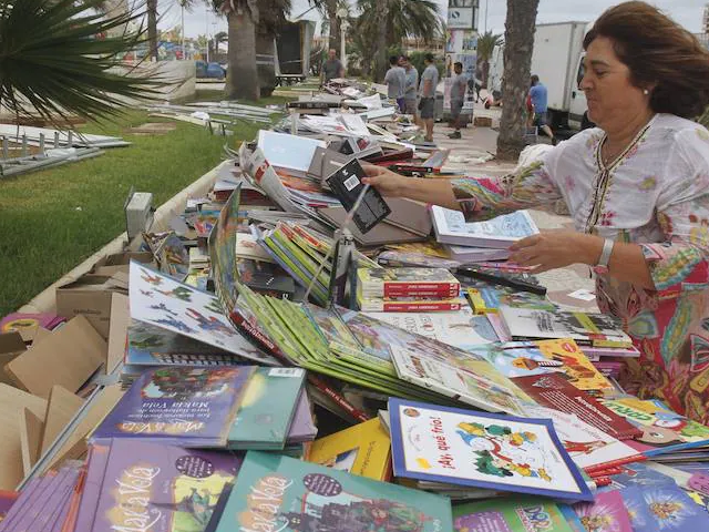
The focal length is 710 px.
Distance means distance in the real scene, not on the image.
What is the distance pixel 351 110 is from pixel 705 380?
7.56m

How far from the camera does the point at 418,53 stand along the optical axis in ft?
178

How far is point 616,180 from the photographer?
2077 millimetres

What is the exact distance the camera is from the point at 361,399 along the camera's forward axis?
5.12 feet

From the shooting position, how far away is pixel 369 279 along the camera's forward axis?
243 centimetres

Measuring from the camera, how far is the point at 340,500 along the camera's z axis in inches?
46.3

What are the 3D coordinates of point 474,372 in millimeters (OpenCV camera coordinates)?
(300, 267, 1772)

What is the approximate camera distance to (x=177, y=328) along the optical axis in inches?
62.2

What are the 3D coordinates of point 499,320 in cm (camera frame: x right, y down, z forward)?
(48, 18, 234)

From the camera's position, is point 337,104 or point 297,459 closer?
point 297,459

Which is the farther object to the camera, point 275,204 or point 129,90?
point 129,90

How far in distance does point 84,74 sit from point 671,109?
10.8 feet

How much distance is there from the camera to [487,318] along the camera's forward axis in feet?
7.78

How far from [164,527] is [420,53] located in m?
55.5

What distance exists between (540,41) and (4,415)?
70.6ft

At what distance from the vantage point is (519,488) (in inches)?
48.3

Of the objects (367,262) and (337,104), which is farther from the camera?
(337,104)

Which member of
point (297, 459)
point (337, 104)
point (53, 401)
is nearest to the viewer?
point (297, 459)

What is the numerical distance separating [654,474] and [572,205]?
111 centimetres

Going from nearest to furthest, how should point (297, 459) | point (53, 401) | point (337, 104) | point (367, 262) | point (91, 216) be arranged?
point (297, 459)
point (53, 401)
point (367, 262)
point (91, 216)
point (337, 104)

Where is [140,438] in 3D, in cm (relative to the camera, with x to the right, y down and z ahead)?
(-39, 31, 127)

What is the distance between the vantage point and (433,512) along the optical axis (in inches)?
46.9

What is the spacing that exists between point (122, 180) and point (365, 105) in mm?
3744
